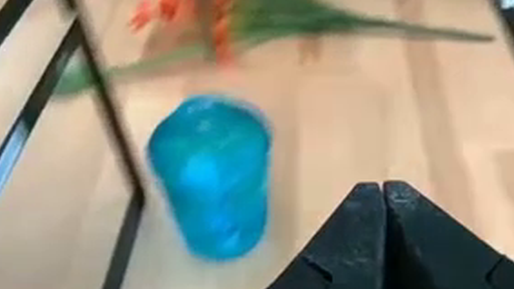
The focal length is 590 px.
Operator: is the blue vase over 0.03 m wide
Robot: yes
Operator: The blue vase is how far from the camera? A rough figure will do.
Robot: 0.32 m
